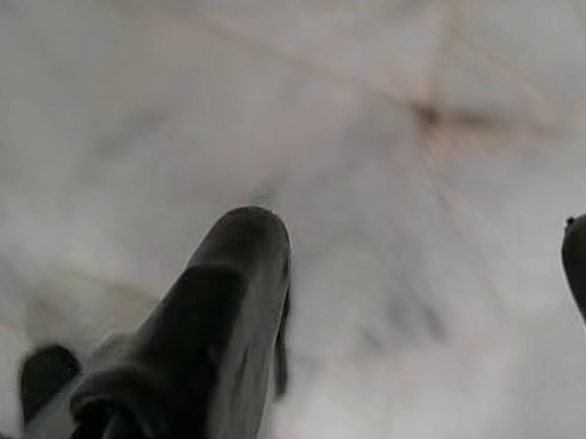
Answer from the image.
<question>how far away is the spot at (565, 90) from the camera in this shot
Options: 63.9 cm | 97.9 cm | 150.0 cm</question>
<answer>63.9 cm</answer>
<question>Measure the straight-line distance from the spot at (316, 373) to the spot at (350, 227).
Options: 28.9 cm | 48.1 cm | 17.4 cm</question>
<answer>17.4 cm</answer>
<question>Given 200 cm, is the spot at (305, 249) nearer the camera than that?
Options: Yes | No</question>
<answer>Yes</answer>
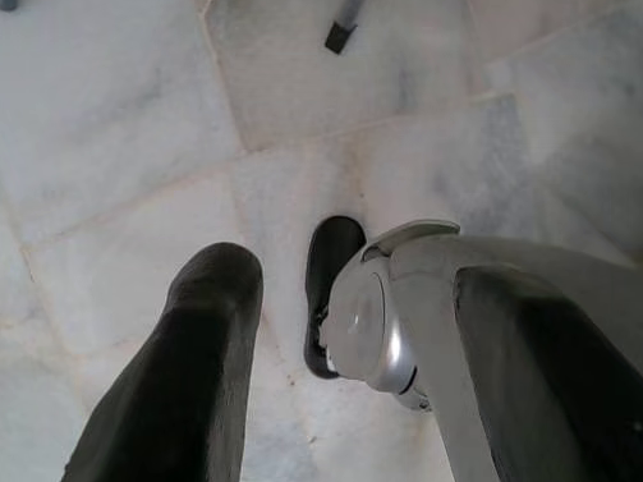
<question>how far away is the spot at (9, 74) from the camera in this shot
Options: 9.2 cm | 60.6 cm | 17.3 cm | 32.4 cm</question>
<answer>60.6 cm</answer>
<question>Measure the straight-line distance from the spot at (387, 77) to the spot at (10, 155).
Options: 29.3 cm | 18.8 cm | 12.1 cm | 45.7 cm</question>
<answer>45.7 cm</answer>
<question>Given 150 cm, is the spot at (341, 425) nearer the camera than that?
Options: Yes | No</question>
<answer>Yes</answer>
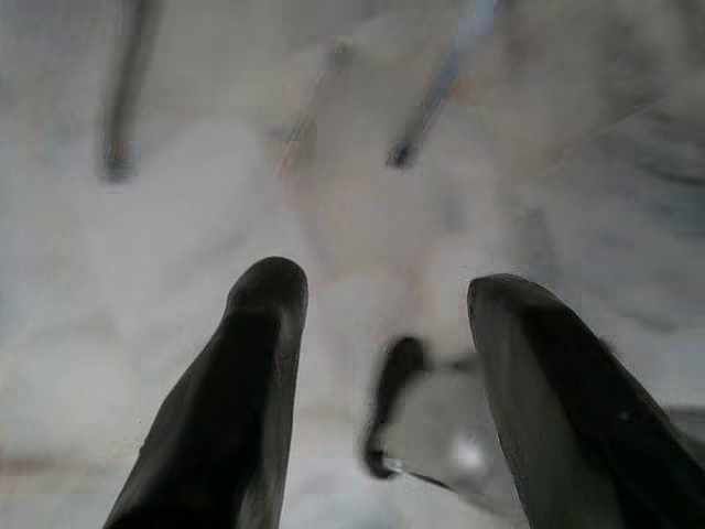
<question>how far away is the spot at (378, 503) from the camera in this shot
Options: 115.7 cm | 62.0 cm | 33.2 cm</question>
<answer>62.0 cm</answer>
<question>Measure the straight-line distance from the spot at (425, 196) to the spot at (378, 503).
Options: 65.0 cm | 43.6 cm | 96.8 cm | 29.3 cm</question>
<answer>43.6 cm</answer>
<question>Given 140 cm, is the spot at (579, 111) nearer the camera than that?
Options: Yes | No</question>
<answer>Yes</answer>
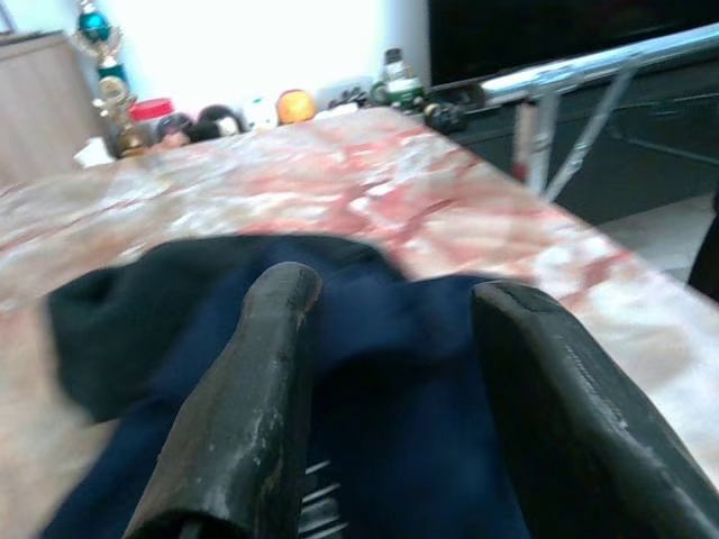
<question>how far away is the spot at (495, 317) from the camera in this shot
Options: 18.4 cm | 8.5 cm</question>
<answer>8.5 cm</answer>
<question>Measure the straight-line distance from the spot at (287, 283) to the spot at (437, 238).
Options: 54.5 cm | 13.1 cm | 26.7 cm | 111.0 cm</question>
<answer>26.7 cm</answer>
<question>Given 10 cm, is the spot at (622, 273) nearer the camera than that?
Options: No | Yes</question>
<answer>No</answer>
